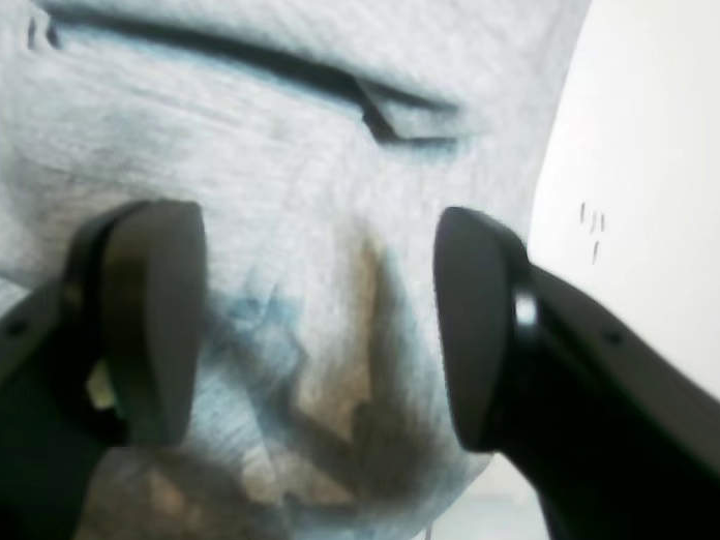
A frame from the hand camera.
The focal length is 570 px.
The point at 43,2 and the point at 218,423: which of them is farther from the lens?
The point at 218,423.
